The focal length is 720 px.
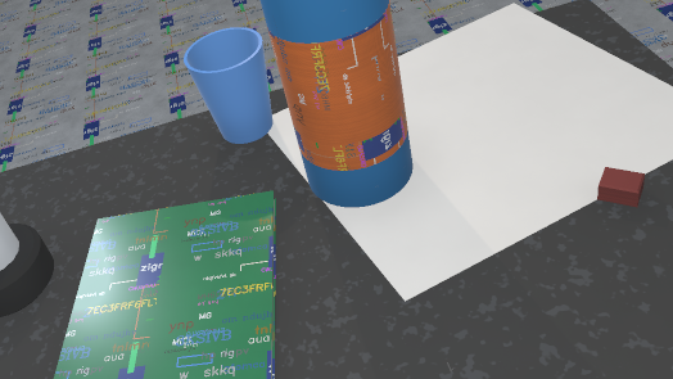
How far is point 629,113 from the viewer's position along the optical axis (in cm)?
61.0

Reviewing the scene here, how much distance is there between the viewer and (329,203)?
1.938 ft

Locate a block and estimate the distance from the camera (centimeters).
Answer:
[620,186], 53.2 centimeters

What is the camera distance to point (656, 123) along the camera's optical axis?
1.955ft

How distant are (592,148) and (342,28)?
9.30 inches

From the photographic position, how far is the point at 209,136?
68.5 cm

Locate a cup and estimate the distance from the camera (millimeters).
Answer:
[235, 85], 614 millimeters

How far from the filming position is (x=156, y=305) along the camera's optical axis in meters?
0.53

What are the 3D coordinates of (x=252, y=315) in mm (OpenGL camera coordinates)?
(-59, -88, -507)

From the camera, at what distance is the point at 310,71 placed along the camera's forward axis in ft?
1.63

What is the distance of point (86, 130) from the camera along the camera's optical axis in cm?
212.1

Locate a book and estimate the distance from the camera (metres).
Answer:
[168,346], 0.499 metres

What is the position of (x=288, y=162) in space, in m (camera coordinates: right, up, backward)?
(-0.043, 0.024, -0.638)

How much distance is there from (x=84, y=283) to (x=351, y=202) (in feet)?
0.72

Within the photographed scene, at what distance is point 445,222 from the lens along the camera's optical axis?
0.56m

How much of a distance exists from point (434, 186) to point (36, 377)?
333mm
